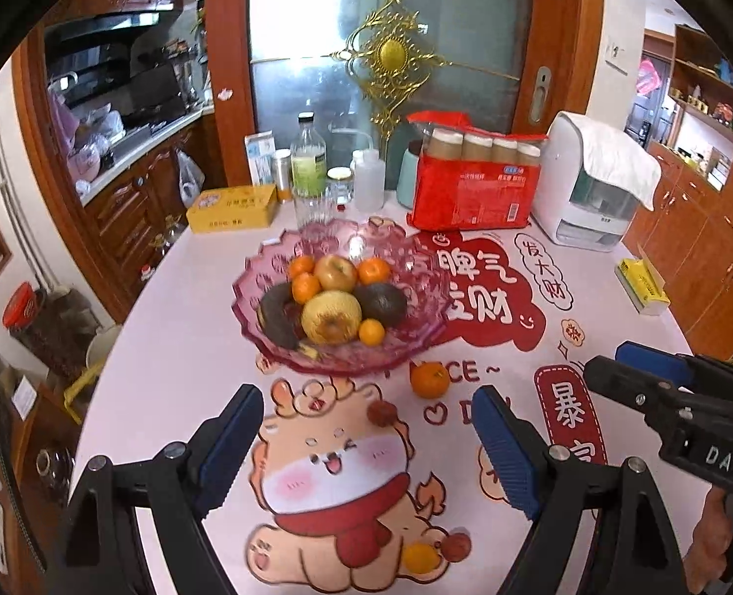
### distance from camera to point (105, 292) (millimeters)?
The depth is 924 mm.

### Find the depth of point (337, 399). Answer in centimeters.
The depth is 33.9 cm.

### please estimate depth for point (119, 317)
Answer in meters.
It's about 1.035 m away.

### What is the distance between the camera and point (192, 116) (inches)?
I'd estimate 58.8 in.

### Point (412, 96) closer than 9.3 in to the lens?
No

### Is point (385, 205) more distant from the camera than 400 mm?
Yes

